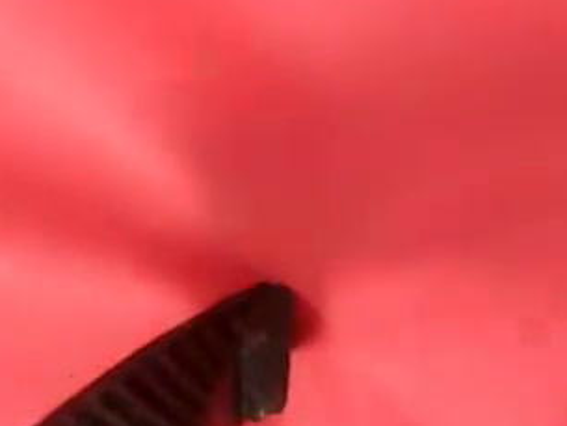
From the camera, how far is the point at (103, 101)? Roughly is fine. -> Roughly 0.12 metres.
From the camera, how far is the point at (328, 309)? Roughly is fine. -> Roughly 0.13 metres.
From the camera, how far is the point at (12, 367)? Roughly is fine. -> Roughly 0.15 metres.
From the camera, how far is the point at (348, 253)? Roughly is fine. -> Roughly 0.13 metres.
